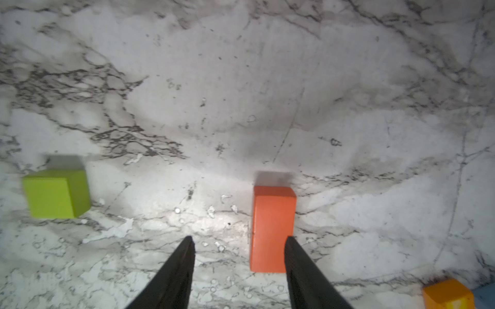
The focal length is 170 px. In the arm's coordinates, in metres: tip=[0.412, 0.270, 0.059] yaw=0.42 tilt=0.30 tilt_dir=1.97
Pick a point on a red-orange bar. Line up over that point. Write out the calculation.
Red-orange bar: pixel (272, 227)
Spot straight below the gripper: (238, 206)
Gap right in the image ~ 0.024 m
Gap up in the image ~ -0.007 m
Image right, in the arm's axes = (cos(yaw), sin(yaw)) = (cos(0.42), sin(0.42)) = (0.913, 0.408)
Image up, in the arm's axes = (-sin(yaw), cos(yaw)) = (-0.408, 0.913)
Move = gap right * image right + gap up * image up = 0.024 * (0.913, 0.408) + (-0.007) * (-0.408, 0.913) = (0.025, 0.003) m
New position = tip + move = (0.412, 0.270) + (0.025, 0.003) = (0.437, 0.273) m
Distance to move = sqrt(0.025**2 + 0.003**2) = 0.025 m
Lined up already (within 0.02 m)? 0.025 >= 0.02, so no
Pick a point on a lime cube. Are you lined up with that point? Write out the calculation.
Lime cube: pixel (56, 194)
Spot straight below the gripper: (238, 206)
Gap right in the image ~ -0.125 m
Gap up in the image ~ 0.016 m
Image right, in the arm's axes = (cos(yaw), sin(yaw)) = (cos(0.42), sin(0.42)) = (0.913, 0.408)
Image up, in the arm's axes = (-sin(yaw), cos(yaw)) = (-0.408, 0.913)
Move = gap right * image right + gap up * image up = -0.125 * (0.913, 0.408) + 0.016 * (-0.408, 0.913) = (-0.121, -0.036) m
New position = tip + move = (0.412, 0.270) + (-0.121, -0.036) = (0.291, 0.234) m
Distance to move = sqrt((-0.121)**2 + (-0.036)**2) = 0.126 m
Lined up (within 0.02 m)? 0.126 >= 0.02, so no
